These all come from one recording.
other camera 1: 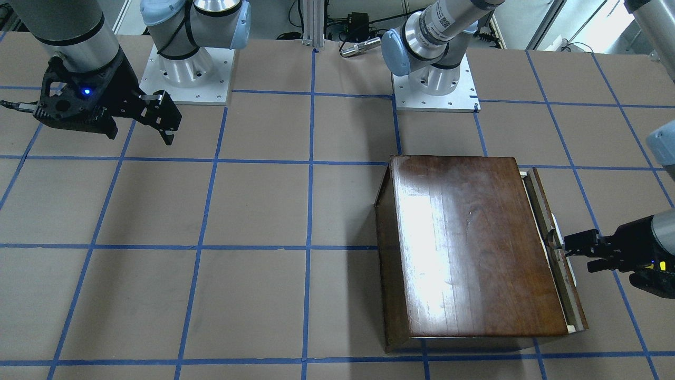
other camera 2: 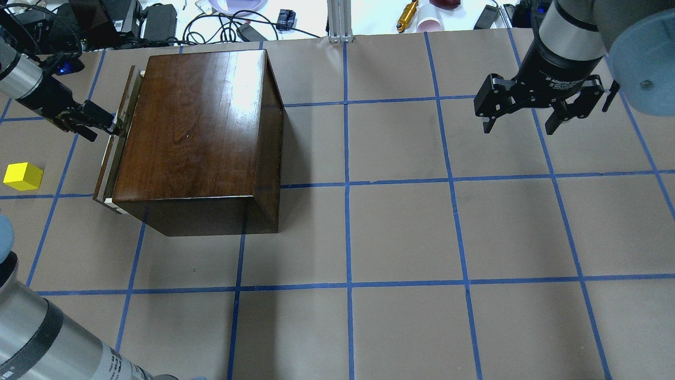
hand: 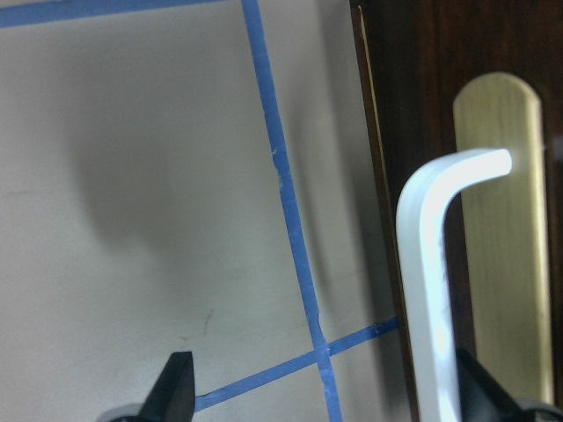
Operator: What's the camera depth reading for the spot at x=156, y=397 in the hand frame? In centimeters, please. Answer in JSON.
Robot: {"estimate_cm": 11.5}
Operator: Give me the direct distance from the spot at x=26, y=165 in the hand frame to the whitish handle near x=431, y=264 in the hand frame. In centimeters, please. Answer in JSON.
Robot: {"estimate_cm": 20.6}
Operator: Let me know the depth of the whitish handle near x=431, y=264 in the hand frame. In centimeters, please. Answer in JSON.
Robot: {"estimate_cm": 13.9}
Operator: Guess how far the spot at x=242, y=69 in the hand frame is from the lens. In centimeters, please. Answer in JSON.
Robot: {"estimate_cm": 24.5}
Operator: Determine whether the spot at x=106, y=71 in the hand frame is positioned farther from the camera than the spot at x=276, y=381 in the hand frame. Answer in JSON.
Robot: {"estimate": false}
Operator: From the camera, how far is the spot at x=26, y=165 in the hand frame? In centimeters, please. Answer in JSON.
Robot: {"estimate_cm": 21.6}
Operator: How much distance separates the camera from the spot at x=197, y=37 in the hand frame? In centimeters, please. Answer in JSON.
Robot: {"estimate_cm": 23.4}
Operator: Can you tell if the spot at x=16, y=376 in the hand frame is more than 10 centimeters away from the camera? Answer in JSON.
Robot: {"estimate": true}
